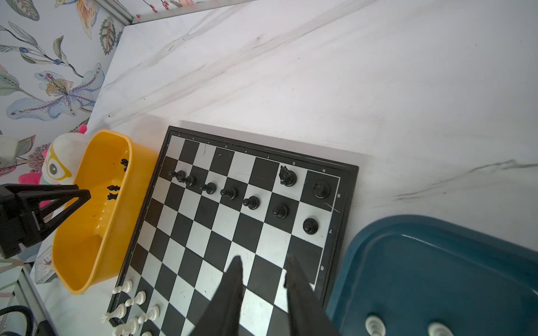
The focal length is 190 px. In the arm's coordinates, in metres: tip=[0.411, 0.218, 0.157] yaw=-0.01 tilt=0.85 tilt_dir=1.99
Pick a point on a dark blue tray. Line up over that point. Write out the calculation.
Dark blue tray: pixel (424, 271)
Spot straight below the gripper: (309, 240)
Offset right in the picture ≈ 0.098 m
Offset up in the picture ≈ -0.022 m
Picture right, in the arm's axes = (cos(yaw), sin(yaw)) = (cos(-0.01), sin(-0.01)) = (1.000, -0.010)
Picture up, in the arm's axes = (-sin(yaw), cos(yaw)) = (0.010, 1.000)
Move = offset right × picture right + offset up × picture up = 0.098 × (1.000, -0.010) + (-0.022) × (0.010, 1.000) = (0.098, -0.023) m
Goal = tip + move = (0.411, 0.218) + (0.098, -0.023) = (0.509, 0.195) m
Distance to move = √(0.098² + (-0.023)²) = 0.101 m
Lined up before the move (within 0.02 m)? 0.101 ≥ 0.02, so no
